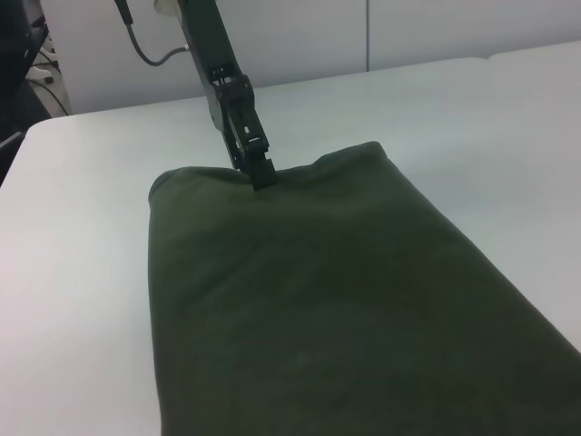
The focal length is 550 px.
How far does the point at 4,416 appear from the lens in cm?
28.6

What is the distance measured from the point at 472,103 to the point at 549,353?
386 mm

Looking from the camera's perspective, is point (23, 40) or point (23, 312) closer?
point (23, 312)

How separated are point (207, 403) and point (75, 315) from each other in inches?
5.20

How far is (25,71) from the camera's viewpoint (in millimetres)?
1383

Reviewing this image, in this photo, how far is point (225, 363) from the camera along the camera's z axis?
291mm

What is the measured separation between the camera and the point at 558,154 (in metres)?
0.489

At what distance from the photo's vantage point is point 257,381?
280 mm

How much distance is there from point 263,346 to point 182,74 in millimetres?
515

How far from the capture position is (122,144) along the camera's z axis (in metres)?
0.587

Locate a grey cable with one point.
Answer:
(142, 57)

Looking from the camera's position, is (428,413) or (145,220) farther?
(145,220)

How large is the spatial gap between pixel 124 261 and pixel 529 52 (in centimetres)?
62.6

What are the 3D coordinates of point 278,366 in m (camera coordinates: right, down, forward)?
(-0.009, 0.077, 0.291)

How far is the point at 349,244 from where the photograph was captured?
0.383 metres

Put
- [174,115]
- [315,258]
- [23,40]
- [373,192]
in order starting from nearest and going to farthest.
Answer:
[315,258] → [373,192] → [174,115] → [23,40]

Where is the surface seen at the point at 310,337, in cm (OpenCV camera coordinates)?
(0.8, 6.6, 31.0)

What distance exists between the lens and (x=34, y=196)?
496 mm
